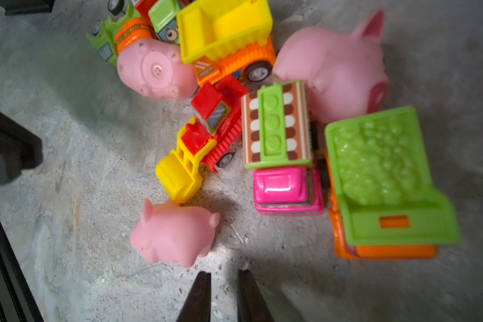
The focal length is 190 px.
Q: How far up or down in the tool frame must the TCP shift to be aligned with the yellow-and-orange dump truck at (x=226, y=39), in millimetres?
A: 98 millimetres up.
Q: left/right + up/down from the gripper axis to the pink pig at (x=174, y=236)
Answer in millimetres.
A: 22 millimetres left, then 20 millimetres up.
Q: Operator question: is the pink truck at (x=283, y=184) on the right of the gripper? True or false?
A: True.
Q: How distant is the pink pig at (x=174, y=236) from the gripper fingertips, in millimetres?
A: 31 millimetres.
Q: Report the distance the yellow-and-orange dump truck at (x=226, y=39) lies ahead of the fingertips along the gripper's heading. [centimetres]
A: 3.7 centimetres.
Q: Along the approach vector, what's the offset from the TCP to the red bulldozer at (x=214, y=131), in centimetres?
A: 2.5 centimetres.
